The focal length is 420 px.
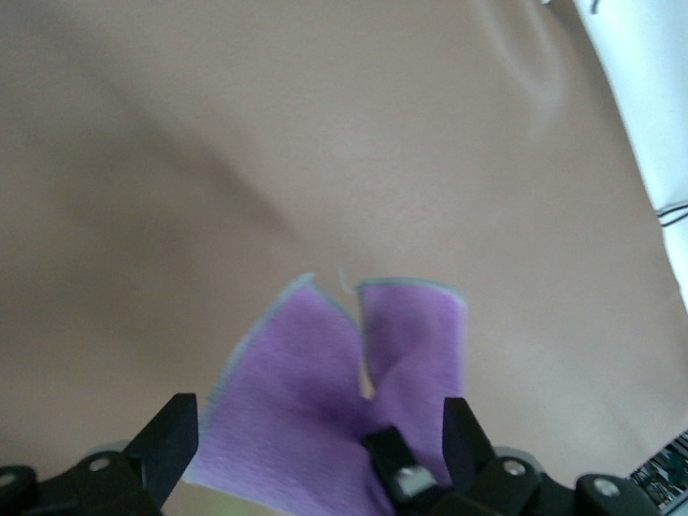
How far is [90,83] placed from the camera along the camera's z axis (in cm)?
37.3

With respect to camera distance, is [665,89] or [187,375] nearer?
[187,375]

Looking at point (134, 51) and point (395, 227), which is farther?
point (395, 227)

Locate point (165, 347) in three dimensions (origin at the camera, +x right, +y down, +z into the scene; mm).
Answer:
(-223, 104, 507)

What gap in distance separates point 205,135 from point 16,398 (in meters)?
0.373

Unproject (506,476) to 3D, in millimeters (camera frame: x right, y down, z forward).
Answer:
(39, 52, 101)

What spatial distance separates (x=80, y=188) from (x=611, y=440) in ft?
3.743

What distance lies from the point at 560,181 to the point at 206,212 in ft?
1.564

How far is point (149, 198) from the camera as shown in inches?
16.92

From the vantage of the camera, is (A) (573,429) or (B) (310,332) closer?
(B) (310,332)

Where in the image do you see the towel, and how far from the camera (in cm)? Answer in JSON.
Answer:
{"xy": [312, 375], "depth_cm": 22.3}

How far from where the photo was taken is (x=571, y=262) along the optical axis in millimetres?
663

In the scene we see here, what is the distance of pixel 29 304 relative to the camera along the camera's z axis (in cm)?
43.7

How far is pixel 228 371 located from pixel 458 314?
0.134 meters

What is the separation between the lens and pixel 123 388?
20.16 inches

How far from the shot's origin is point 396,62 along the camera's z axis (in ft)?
1.467

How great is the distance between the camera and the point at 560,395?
812mm

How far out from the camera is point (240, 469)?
192mm
